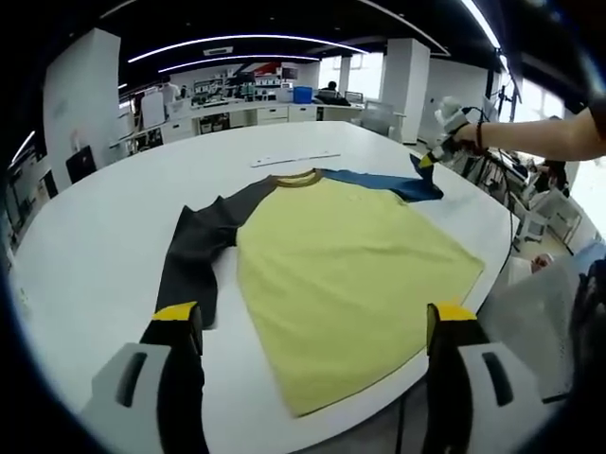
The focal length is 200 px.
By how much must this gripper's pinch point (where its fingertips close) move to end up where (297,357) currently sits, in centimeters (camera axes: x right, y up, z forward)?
(-1.1, -8.4, 4.2)

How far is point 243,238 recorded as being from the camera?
0.937 feet

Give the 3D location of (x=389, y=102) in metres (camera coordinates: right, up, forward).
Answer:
(1.768, 2.723, 3.688)

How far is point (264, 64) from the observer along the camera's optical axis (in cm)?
500.5

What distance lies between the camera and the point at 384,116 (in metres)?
2.569

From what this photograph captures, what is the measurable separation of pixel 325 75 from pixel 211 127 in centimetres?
435.6

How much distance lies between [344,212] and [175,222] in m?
0.326

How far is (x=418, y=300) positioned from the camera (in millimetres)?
222

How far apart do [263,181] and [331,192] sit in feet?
0.524

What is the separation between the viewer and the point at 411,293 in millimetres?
230

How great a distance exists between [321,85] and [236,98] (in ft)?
10.024

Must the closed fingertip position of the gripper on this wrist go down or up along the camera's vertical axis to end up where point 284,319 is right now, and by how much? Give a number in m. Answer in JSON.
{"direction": "down", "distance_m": 0.056}

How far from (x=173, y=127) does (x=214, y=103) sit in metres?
3.019

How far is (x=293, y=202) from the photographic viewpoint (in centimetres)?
38.1

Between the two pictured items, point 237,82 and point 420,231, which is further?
point 237,82

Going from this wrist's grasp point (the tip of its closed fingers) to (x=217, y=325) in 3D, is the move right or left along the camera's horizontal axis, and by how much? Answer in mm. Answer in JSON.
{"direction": "left", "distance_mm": 104}

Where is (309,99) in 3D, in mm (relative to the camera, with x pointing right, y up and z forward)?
(-32, 1672, 2352)

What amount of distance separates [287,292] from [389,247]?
172 mm

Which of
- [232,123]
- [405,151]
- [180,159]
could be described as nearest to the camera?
[180,159]

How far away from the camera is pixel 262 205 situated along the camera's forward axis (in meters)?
0.370

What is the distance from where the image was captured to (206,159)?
0.579 meters

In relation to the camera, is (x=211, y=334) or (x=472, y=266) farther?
(x=472, y=266)

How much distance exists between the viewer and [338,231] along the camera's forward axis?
1.055ft

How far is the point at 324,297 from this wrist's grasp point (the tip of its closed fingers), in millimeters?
109

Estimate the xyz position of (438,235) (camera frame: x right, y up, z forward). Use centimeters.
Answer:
(24.3, -2.5, 32.6)

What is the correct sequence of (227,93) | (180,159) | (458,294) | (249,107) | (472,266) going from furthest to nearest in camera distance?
(227,93) > (249,107) > (180,159) > (472,266) > (458,294)

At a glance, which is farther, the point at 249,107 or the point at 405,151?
the point at 249,107
